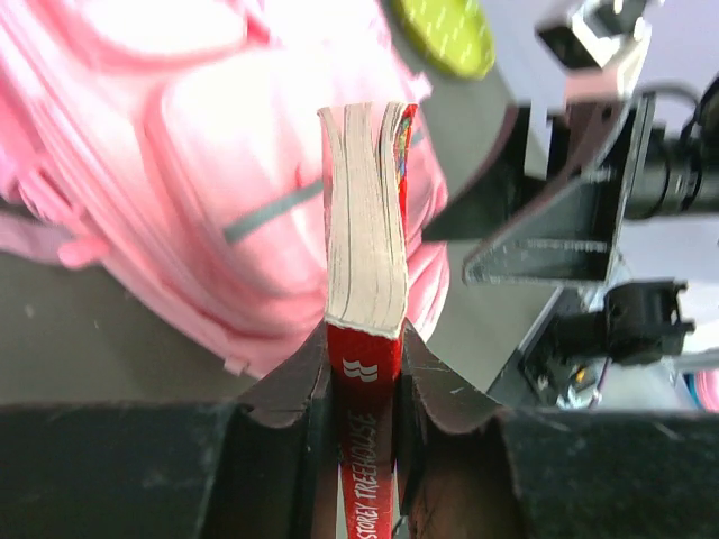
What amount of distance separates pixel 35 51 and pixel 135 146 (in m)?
0.057

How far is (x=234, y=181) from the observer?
258 mm

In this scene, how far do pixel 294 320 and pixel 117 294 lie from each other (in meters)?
0.115

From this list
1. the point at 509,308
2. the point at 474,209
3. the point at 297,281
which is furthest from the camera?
the point at 509,308

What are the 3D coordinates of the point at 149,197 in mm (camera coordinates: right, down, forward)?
(-114, -39, 231)

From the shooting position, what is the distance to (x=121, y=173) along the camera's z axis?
223mm

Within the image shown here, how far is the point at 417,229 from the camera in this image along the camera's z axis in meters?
0.376

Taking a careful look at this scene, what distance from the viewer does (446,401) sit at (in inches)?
3.04

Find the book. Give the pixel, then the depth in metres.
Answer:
[365,224], 0.091 metres

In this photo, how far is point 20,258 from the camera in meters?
0.252

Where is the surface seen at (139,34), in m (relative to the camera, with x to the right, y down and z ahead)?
(-0.118, -0.124, 0.228)

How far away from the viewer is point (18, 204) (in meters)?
0.257

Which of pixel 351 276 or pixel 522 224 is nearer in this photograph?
pixel 351 276

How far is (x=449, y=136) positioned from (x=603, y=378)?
15.68 inches

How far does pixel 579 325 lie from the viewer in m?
0.534

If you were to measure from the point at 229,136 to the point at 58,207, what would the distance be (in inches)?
3.92

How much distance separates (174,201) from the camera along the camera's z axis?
23.8 cm

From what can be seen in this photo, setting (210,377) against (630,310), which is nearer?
(210,377)
